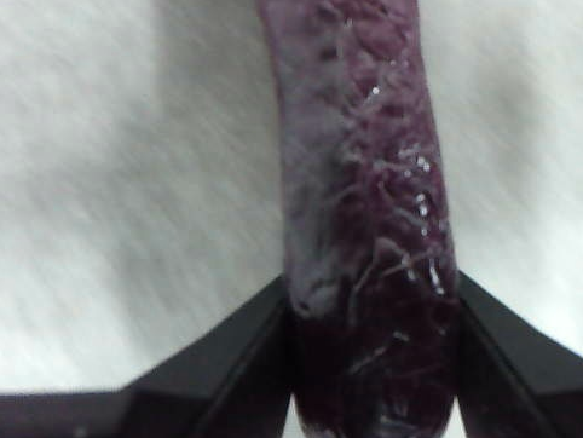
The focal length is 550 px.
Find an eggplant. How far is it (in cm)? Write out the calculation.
Pixel: (357, 172)
Opposite edges: (281, 177), (440, 159)
Apparent span = sqrt((440 - 281)^2 + (177 - 159)^2) = 160 px
True span: about 3.1 cm
Depth = focal length * true span / apparent span = 550 * 3.1 / 160 = 10.7 cm
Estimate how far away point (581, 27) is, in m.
0.150
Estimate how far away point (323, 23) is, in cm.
10.3
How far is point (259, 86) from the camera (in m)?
0.145
